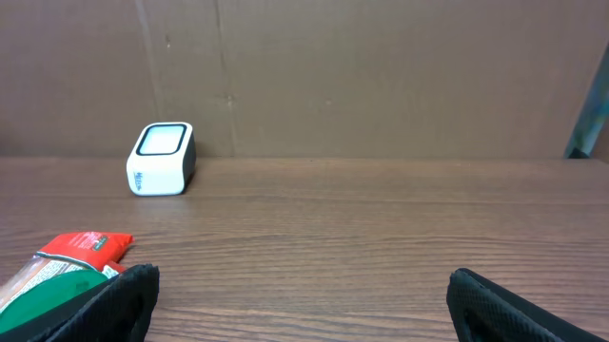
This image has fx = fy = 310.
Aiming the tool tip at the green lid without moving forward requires 6.8 inches to the left and 4.0 inches down.
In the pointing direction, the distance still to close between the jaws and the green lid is 3.9 inches.
